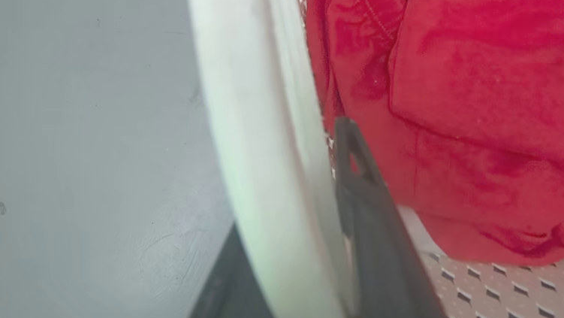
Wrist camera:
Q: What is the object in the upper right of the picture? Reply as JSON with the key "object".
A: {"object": "red cloth item"}
Q: How far away does the crumpled red garment near (549, 57) sit from the point where this was shot?
A: 6.3 inches
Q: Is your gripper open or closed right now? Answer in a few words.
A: Open, around the white rim
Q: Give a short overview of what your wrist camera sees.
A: A blurry white rim runs down the middle of the view, with your dark gripper fingers on either side of it. To the right is soft red fabric lying in a light-coloured container with a perforated surface. To the left is a plain grey surface.
Q: depth from camera for the spot at (350, 9)
A: 7.7 inches
Q: Check: the spot at (392, 156) nearer than 10 inches to camera? (yes/no)
A: yes
Q: Give me the range from the camera to the spot at (451, 173).
A: 7.4 inches
